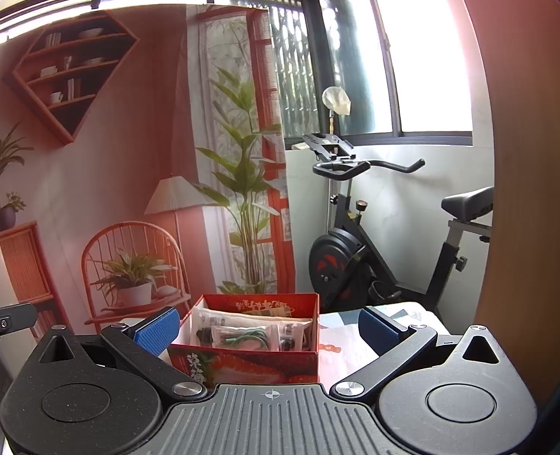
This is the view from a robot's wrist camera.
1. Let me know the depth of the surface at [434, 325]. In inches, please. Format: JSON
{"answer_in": 25.0}
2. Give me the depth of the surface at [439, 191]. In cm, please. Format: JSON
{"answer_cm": 110.1}
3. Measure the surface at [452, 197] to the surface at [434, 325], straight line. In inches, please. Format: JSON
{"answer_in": 17.0}
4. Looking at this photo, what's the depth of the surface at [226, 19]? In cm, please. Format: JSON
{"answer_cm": 92.2}
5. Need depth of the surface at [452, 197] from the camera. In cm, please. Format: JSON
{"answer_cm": 79.7}
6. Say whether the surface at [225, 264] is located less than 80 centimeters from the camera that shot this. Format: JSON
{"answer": false}
